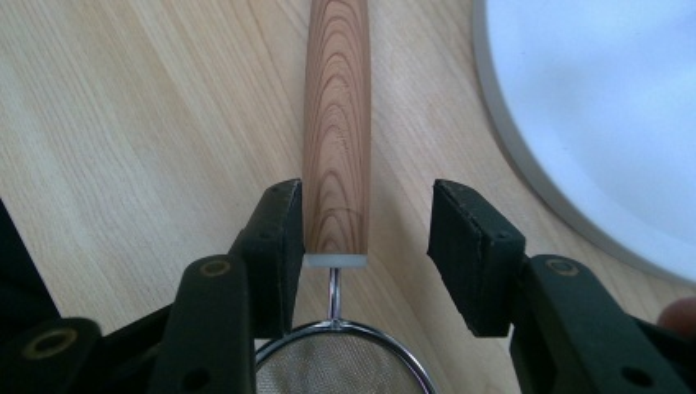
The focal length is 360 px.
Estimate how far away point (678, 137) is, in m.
0.127
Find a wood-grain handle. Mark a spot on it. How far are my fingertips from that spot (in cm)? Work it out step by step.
Where the fingertips would meet: at (375, 217), depth ≈ 11.2 cm
Wood-grain handle: at (337, 84), depth ≈ 12.4 cm
Forward = object depth - fingertip depth = 12.4 - 11.2 = 1.2 cm
Right of the fingertips ≈ -1.2 cm
Down from the fingertips ≈ -4.6 cm
Total distance = sqrt(forward^2 + right^2 + down^2) = sqrt(1.2^2 + (-1.2)^2 + (-4.6)^2) = 4.9 cm
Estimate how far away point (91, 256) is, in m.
0.136
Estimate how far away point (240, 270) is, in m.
0.068
